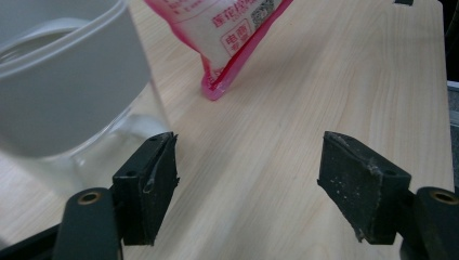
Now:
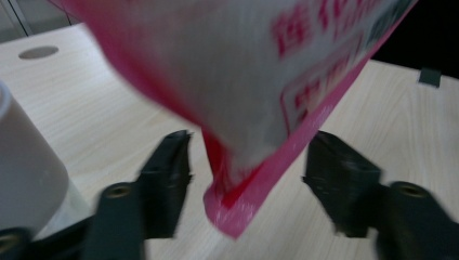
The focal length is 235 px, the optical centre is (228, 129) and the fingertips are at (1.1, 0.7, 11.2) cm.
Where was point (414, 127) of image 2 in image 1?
[387, 37]
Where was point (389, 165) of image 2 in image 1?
[365, 66]
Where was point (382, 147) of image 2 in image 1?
[361, 55]
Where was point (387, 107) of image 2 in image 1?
[366, 25]
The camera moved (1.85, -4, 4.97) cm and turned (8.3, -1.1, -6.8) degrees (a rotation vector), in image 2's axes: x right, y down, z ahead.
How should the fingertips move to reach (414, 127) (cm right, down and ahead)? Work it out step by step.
Match in image 1: (387, 37)
Lens distortion: small
Without the rotation = (387, 37) rotated by (-8.3, 1.1, 6.8) degrees = (395, 92)
Disparity in y = 92 - 127 = -35 px
Pixels from centre = 92 - 129 = -37 px
Depth = (focal length · move down - pixels from centre · move ahead) / disparity = (235 · (-4) - (-37) · 4.97) / (-35) = (-940 - (-183.89)) / (-35) = -756.11 / (-35) = 21.6 cm
Right of the camera ≈ 17.3 cm
Down from the camera ≈ -0.2 cm
Offset = (right, down, depth) - fingertips = (17.3, -0.2, 21.6) - (1.1, 0.7, 11.2) = (16.2, -0.9, 10.4) cm
Is that point where the fingertips would close? no
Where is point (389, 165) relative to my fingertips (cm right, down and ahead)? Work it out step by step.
Match in image 1: (365, 66)
Lens distortion: small
Without the rotation = (365, 66) rotated by (-8.3, 1.1, 6.8) degrees = (372, 117)
Disparity in y = 117 - 165 = -48 px
Pixels from centre = 117 - 129 = -12 px
Depth = (focal length · move down - pixels from centre · move ahead) / disparity = (235 · (-4) - (-12) · 4.97) / (-48) = (-940 - (-59.64)) / (-48) = -880.36 / (-48) = 18.3 cm
Right of the camera ≈ 12.7 cm
Down from the camera ≈ 2.8 cm
Offset = (right, down, depth) - fingertips = (12.7, 2.8, 18.3) - (1.1, 0.7, 11.2) = (11.6, 2.1, 7.1) cm
Is that point where the fingertips would close? no
